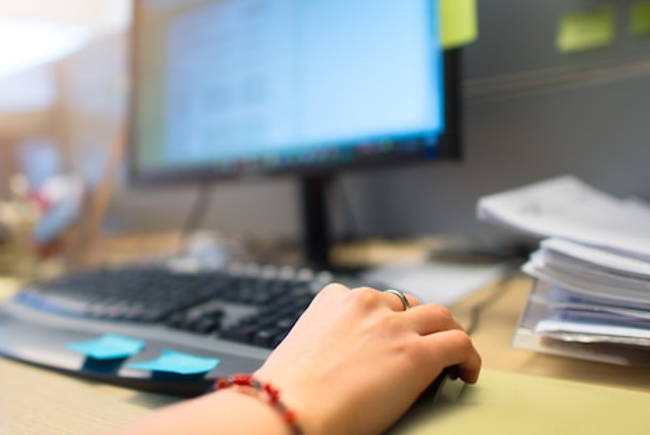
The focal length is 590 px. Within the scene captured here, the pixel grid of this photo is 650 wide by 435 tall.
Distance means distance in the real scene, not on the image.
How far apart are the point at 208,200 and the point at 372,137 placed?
65cm

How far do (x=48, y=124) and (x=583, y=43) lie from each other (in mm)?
1282

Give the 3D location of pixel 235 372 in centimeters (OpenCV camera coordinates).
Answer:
(-6, 11, 40)

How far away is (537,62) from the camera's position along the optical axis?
0.82 metres

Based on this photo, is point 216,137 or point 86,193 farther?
point 86,193

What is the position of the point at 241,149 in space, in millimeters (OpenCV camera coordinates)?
(-130, -105, 903)

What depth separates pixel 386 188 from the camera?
1019mm

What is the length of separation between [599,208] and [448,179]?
0.30 metres

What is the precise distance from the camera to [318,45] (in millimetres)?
805

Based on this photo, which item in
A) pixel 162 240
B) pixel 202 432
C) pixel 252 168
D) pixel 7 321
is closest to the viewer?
pixel 202 432

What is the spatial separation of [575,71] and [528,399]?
0.56 m

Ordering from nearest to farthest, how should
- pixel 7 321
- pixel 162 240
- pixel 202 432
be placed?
pixel 202 432 < pixel 7 321 < pixel 162 240

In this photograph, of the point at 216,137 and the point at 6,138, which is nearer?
the point at 216,137

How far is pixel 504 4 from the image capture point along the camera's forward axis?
835mm

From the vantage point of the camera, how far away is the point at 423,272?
76 centimetres

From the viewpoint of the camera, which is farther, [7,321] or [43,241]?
[43,241]

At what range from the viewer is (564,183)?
0.71 m

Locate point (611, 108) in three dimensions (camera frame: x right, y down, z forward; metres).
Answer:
(0.37, -0.14, 0.78)

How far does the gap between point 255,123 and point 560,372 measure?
58 centimetres

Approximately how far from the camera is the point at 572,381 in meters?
0.41

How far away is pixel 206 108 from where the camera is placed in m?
0.96

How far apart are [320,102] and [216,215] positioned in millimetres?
559

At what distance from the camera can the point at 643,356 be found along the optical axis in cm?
44
